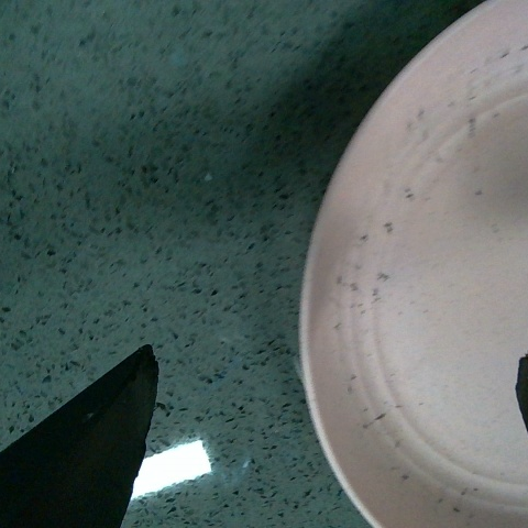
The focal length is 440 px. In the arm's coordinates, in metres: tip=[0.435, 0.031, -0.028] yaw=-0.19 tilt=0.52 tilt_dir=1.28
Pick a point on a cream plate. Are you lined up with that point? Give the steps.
Cream plate: at (482, 233)
Spot straight below the gripper: (318, 338)
Gap right in the image ≈ 0.063 m
Gap up in the image ≈ 0.036 m
Image right, in the arm's axes = (cos(yaw), sin(yaw)) = (cos(-0.19), sin(-0.19)) = (0.982, -0.189)
Image up, in the arm's axes = (-sin(yaw), cos(yaw)) = (0.189, 0.982)
Move = gap right * image right + gap up * image up = 0.063 * (0.982, -0.189) + 0.036 * (0.189, 0.982) = (0.069, 0.023) m
Goal = tip + move = (0.435, 0.031) + (0.069, 0.023) = (0.504, 0.054) m
Distance to move = sqrt(0.069^2 + 0.023^2) = 0.073 m
Lined up (within 0.02 m)? 0.073 >= 0.02, so no
